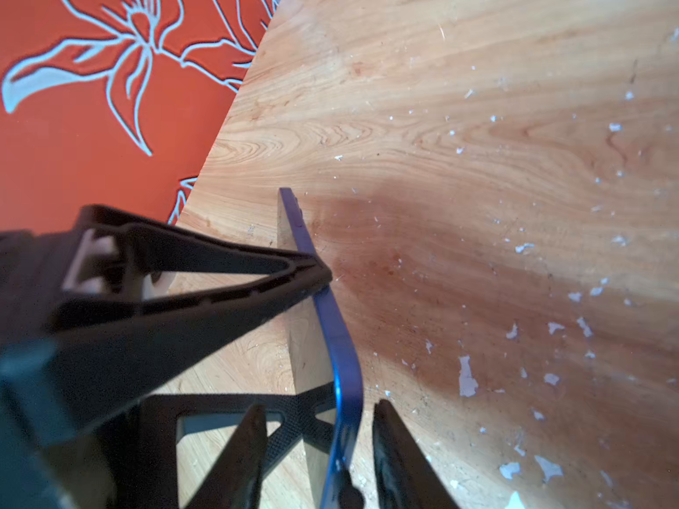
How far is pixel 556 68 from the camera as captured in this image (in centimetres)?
19.6

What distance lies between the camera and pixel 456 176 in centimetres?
21.1

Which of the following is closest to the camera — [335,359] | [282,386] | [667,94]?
[335,359]

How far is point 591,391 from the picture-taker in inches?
5.39

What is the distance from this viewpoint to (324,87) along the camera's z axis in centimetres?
36.0

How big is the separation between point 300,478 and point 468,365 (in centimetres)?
13.5

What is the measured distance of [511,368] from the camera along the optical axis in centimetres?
15.6

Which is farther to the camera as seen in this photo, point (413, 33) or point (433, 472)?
point (413, 33)

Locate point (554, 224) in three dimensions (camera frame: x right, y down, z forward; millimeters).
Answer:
(115, -15, 166)

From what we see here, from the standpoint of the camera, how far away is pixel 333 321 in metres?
0.101

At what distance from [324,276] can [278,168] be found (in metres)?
0.282

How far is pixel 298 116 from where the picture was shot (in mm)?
372

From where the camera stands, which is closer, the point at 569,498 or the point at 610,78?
the point at 569,498

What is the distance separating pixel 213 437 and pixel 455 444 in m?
0.215

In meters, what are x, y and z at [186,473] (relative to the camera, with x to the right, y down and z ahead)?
(-0.144, 0.191, 0.269)

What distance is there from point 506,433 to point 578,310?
6.5 cm

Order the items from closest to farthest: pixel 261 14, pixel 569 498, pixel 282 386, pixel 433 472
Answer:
pixel 433 472 < pixel 569 498 < pixel 282 386 < pixel 261 14

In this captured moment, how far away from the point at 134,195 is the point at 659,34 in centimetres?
60.5

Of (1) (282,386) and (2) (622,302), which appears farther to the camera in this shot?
(1) (282,386)

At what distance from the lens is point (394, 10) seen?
324 millimetres

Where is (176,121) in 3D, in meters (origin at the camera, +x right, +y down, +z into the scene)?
(-0.292, -0.221, 0.505)

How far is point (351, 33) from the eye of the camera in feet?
1.194

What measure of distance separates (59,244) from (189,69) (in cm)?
57.1
